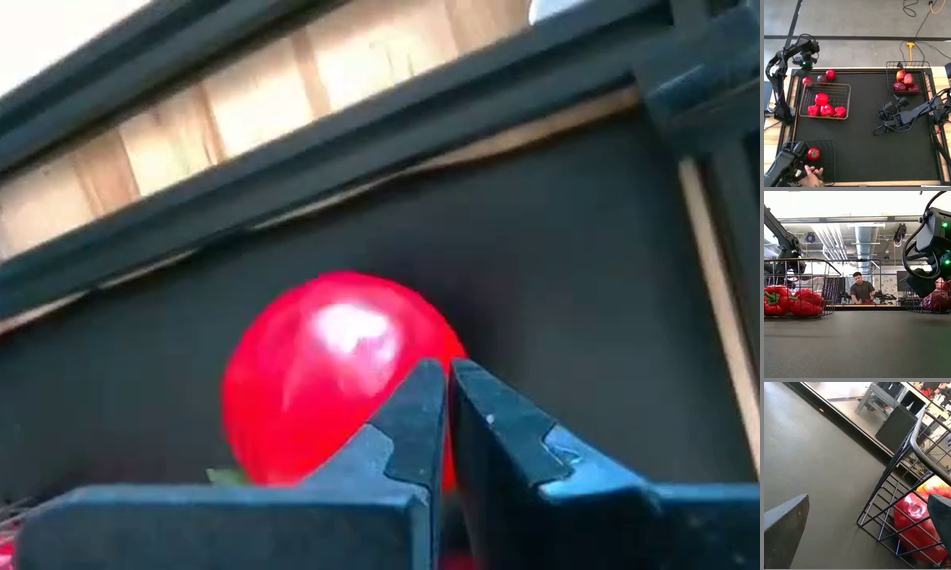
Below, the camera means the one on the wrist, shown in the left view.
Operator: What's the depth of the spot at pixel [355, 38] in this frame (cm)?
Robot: approx. 16 centimeters
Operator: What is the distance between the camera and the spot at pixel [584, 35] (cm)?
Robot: approx. 12 centimeters
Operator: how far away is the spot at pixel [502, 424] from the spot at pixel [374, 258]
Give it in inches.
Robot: approx. 4 inches
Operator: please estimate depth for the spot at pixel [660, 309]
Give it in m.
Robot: approx. 0.14 meters
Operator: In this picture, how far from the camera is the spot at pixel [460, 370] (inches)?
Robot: approx. 4 inches
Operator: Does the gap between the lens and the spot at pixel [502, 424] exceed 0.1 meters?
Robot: no
